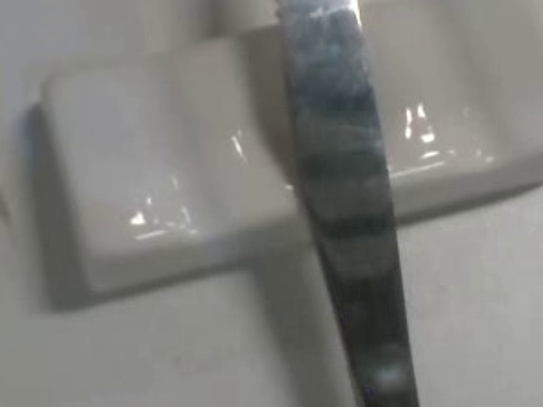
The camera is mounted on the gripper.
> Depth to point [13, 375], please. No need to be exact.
213 mm
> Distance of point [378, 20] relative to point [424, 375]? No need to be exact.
72 mm
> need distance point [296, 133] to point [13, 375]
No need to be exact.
73 mm
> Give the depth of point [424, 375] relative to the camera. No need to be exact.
226 mm
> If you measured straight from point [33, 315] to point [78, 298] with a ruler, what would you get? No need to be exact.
10 mm
